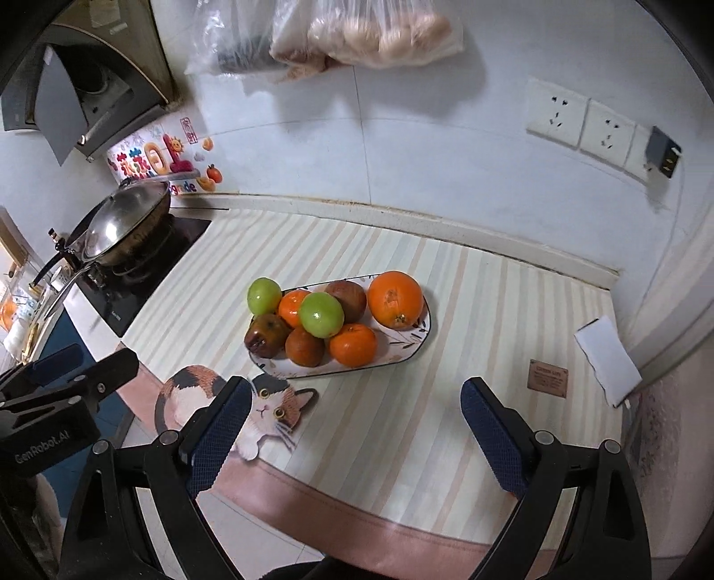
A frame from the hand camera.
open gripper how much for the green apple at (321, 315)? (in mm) 58 millimeters
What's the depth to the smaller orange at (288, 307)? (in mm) 398 millimeters
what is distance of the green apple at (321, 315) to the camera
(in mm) 340 millimeters
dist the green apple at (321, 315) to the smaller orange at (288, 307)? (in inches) 3.2 inches
